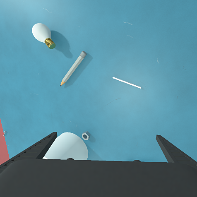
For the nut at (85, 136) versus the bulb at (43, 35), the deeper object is the nut.
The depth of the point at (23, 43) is 27.8 cm.
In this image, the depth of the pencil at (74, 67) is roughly 22.7 cm.
